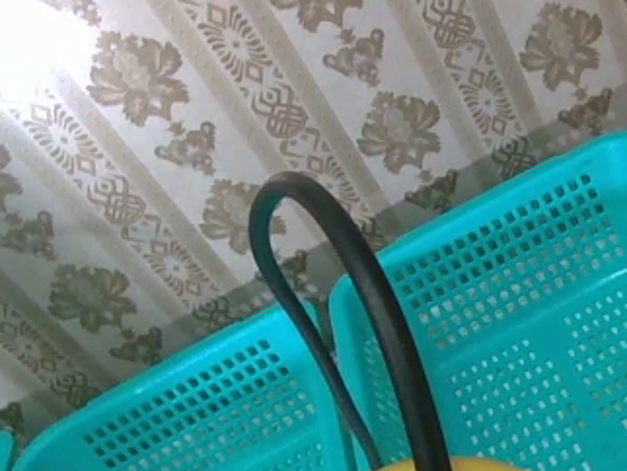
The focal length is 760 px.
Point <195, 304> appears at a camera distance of 26.0 inches.
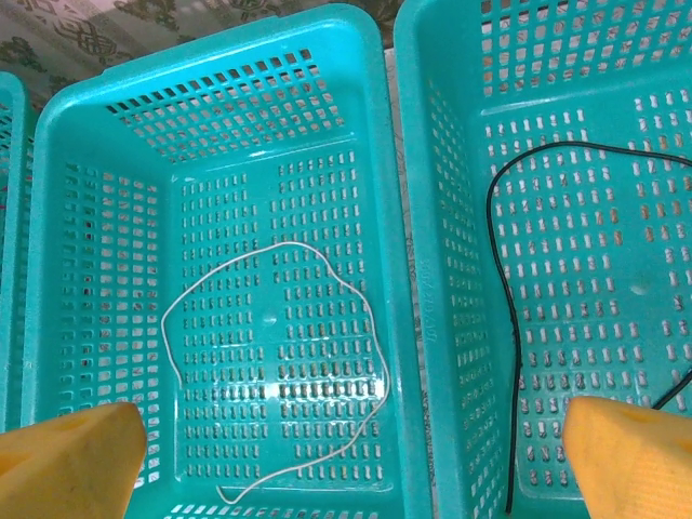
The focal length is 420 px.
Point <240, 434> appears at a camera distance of 13.3 inches.
